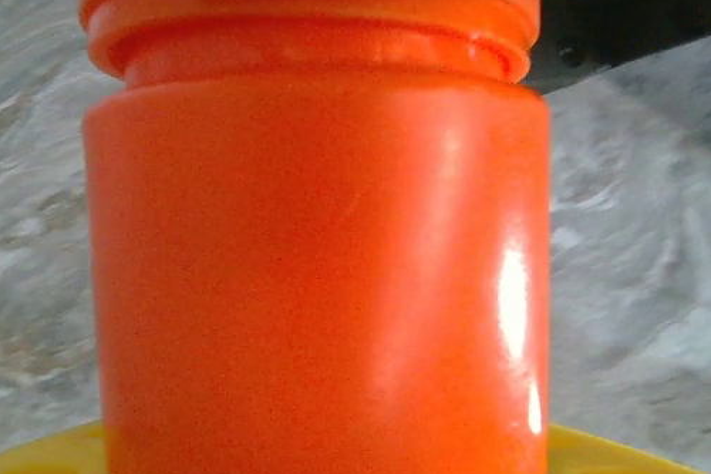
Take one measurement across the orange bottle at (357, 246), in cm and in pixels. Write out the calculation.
Actual size ≈ 4.7 cm
Endpoints: (93, 246), (548, 246)
Size in pixels = 548 - 93 = 455 px
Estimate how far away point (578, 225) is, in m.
0.477
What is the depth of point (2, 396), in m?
0.302
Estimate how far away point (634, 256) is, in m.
0.478
